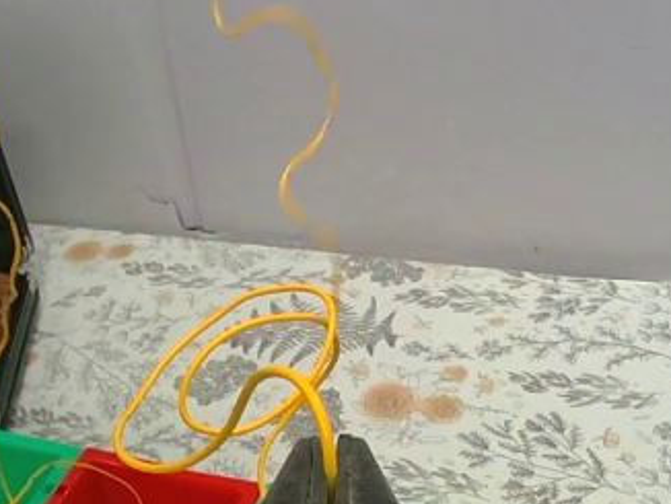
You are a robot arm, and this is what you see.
Q: closest to cam between point 223,101 and point 653,480? Answer in JSON.
A: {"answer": "point 653,480"}
Q: closest to cam between point 361,482 and point 622,379? Answer in JSON.
A: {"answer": "point 361,482"}
Q: closest to cam between point 254,239 and point 126,408? Answer in JSON.
A: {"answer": "point 126,408"}
Q: What distance separates point 443,445 from the camera? (Unit: centimetres) Answer in JSON.
A: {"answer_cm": 55.5}
Q: Next, the distance between point 443,445 and point 223,101. (Unit: centimetres) Answer in JSON.
A: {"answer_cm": 37.0}
